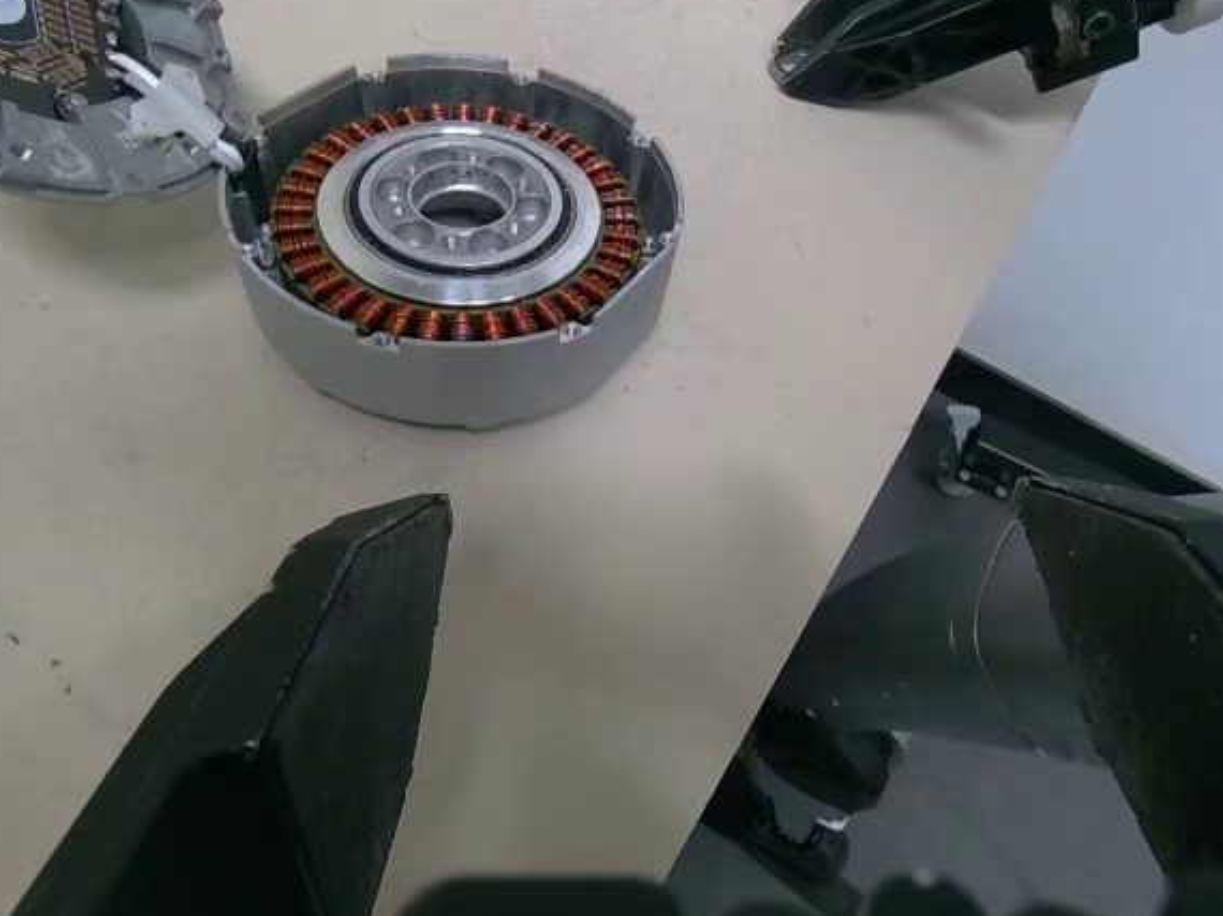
So in this shot, is the round copper-wound motor housing right or left of the lid?
right
Which vertical direction in the frame gets the lid over to the round copper-wound motor housing?
down
Is the gripper opening of 2 inches too narrow to fit around the round copper-wound motor housing?
yep
